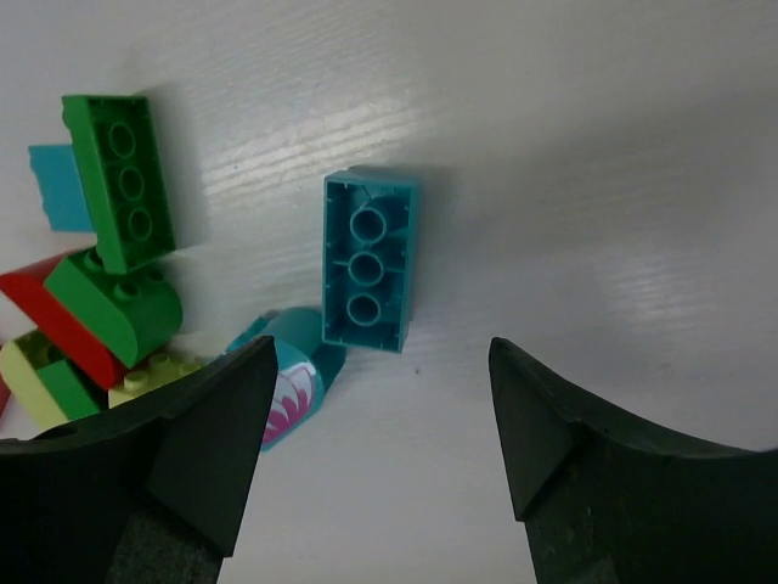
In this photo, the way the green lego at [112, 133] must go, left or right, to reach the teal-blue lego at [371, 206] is right.
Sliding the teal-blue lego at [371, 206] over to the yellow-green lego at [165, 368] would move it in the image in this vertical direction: down.
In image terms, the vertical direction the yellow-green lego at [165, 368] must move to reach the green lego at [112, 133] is up.
